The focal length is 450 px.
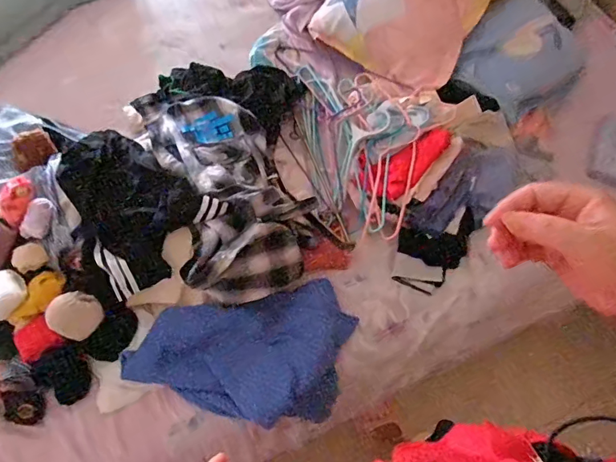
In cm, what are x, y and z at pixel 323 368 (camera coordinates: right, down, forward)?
(3.1, 28.4, 92.8)

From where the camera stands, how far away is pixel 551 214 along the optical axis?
1.120 ft

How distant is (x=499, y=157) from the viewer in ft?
3.38

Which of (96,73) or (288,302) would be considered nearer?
(288,302)

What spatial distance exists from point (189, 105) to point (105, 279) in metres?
0.42

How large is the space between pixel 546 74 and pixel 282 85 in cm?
68.1

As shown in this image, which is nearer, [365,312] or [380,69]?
[365,312]

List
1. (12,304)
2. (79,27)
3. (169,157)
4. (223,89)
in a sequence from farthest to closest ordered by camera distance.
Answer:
(79,27) > (223,89) > (169,157) > (12,304)

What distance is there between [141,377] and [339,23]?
0.93 meters

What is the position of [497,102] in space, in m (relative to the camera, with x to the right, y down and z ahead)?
(0.442, -0.299, 1.053)

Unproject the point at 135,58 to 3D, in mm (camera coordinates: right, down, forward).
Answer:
(-468, -468, 1224)

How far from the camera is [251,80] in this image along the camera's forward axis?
1110 mm

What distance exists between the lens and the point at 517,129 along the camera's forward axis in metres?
1.07

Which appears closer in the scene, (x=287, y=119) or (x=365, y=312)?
(x=365, y=312)

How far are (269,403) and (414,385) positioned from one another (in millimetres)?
322

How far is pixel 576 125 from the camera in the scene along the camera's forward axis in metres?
1.14

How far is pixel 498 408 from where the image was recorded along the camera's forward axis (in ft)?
3.18

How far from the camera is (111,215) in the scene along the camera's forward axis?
0.87 metres

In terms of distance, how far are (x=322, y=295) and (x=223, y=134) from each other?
1.350 feet

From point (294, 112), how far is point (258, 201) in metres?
0.37

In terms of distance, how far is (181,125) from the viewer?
99.2cm

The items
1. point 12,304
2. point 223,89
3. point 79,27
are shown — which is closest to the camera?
point 12,304

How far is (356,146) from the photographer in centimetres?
106.2
